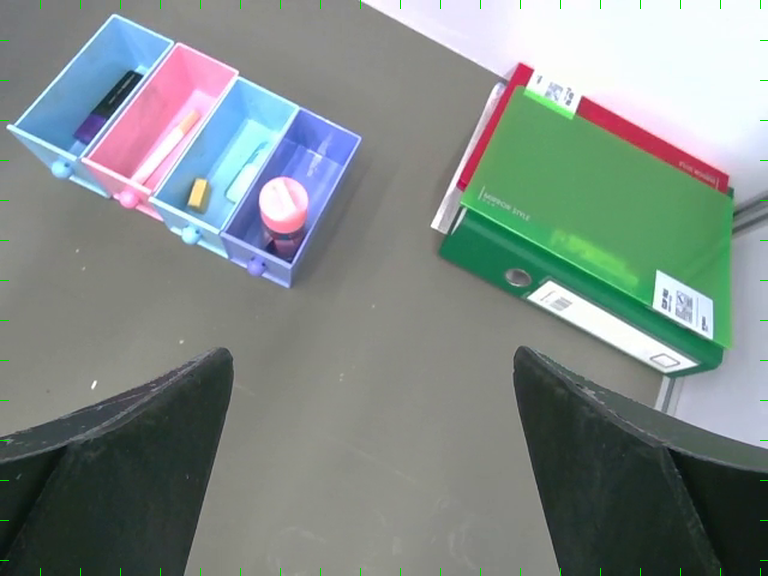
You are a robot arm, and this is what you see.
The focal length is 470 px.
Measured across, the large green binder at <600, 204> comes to 12.4 inches.
